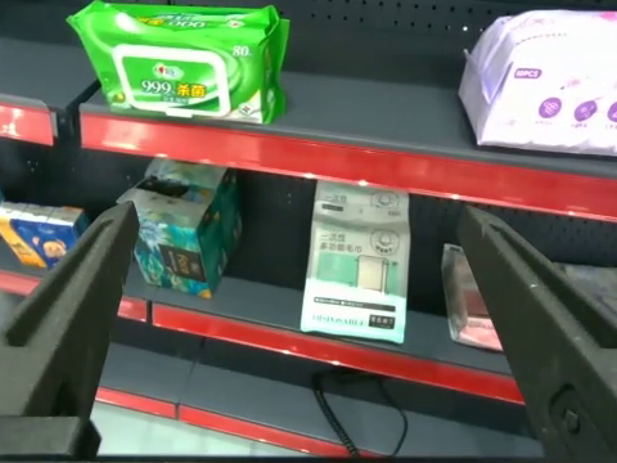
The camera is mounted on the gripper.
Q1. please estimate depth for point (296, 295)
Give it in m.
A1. roughly 0.761 meters

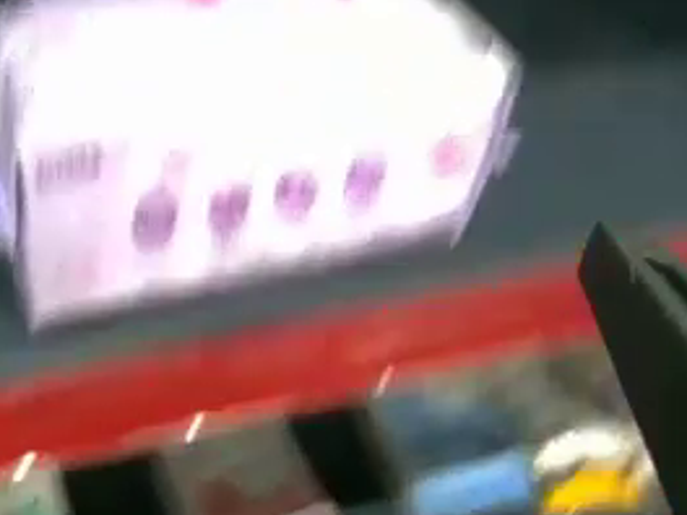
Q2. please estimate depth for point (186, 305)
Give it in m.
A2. roughly 0.352 meters

